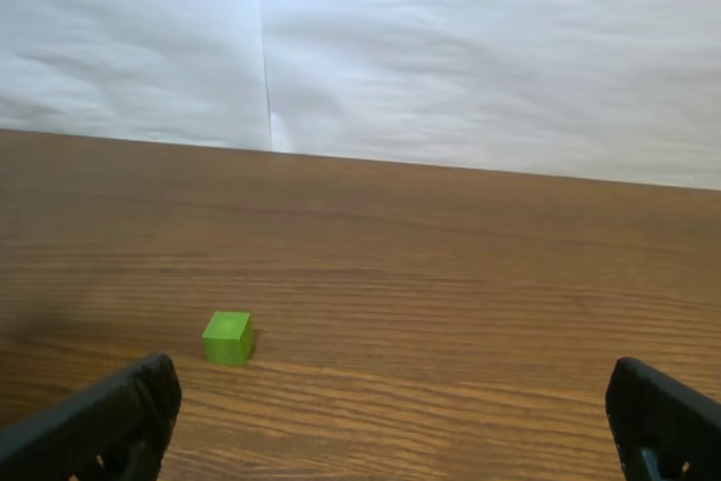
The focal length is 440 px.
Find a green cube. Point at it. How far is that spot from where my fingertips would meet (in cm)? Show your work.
Where the fingertips would meet: pixel (392, 380), depth ≈ 9.9 cm
Green cube: pixel (227, 335), depth ≈ 30.5 cm
Forward = object depth - fingertip depth = 30.5 - 9.9 = 20.6 cm
Right of the fingertips ≈ -11.4 cm
Down from the fingertips ≈ 3.2 cm
Distance = √(forward² + right² + down²) = √(20.6² + (-11.4)² + 3.2²) = 23.8 cm
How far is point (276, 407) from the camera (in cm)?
28.7
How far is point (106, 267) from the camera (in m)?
0.40
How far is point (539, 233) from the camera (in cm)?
49.3
